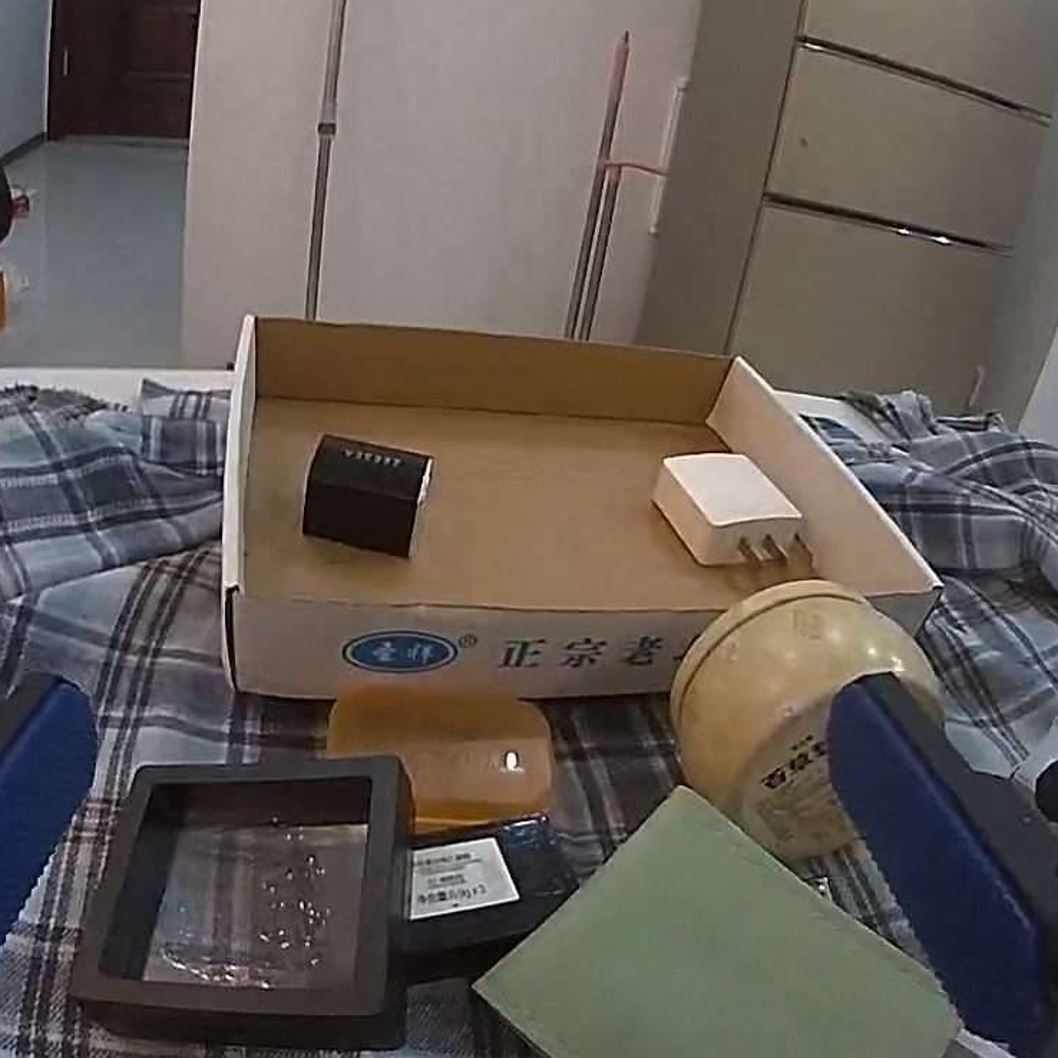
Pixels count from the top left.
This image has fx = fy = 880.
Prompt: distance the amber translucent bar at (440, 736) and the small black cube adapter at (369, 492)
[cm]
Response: 9.9

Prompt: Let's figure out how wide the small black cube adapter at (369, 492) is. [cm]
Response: 4.0

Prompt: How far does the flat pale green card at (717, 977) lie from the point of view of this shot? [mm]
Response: 159

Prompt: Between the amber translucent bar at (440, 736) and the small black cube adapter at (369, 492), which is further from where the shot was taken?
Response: small black cube adapter

